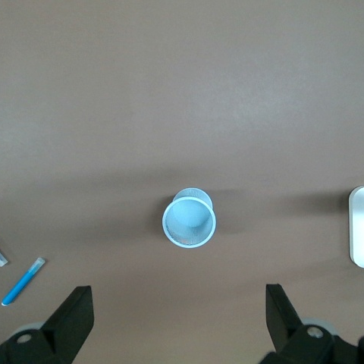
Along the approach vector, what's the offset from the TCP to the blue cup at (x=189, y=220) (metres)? 0.41 metres
